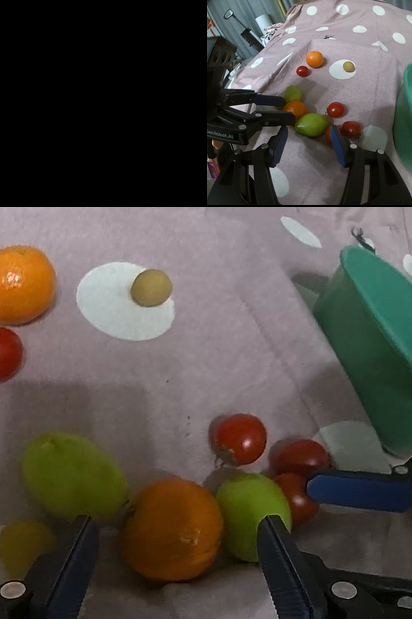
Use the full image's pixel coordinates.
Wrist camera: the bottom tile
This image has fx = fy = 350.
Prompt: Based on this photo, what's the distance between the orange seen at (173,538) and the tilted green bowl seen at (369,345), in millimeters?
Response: Roughly 175 millimeters.

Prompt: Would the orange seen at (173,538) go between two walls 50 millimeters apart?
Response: Yes.

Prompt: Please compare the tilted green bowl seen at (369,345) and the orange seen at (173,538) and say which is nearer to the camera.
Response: The orange.

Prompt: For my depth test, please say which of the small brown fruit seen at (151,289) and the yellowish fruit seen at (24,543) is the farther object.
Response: The small brown fruit.

